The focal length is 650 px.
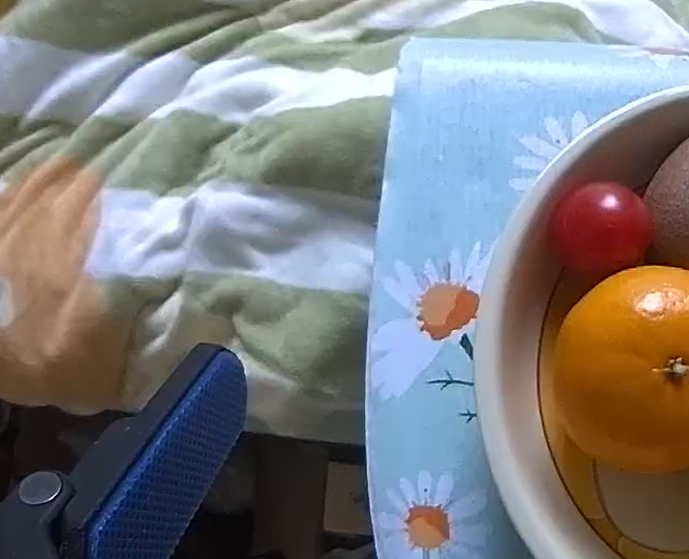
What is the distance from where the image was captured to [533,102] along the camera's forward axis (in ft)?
0.790

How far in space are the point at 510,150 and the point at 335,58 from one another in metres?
0.307

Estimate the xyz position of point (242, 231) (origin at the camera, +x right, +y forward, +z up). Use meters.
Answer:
(-0.068, 0.428, 0.030)

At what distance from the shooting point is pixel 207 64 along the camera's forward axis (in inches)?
20.58

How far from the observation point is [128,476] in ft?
0.291

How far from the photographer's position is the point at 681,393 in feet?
0.464

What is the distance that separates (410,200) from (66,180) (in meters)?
0.377

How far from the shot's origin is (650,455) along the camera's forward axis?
15.0cm

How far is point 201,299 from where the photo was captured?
0.433 meters

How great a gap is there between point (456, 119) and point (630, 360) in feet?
0.428

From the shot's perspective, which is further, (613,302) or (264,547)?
(264,547)

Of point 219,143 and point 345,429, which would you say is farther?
point 219,143

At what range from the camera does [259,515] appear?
686 mm

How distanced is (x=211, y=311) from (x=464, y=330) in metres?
0.252

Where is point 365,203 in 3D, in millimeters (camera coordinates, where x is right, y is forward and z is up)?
(13, 412, 48)

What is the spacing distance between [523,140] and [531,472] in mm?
128

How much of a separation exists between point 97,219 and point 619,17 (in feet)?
1.404

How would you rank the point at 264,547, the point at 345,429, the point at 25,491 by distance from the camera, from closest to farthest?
the point at 25,491 → the point at 345,429 → the point at 264,547

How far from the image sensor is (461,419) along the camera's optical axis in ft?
0.664

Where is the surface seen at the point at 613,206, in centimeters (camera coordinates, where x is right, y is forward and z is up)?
(7.7, 17.5, 2.0)

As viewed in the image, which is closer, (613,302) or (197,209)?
(613,302)

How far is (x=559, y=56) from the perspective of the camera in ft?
0.841

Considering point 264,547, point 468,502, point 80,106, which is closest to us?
point 468,502
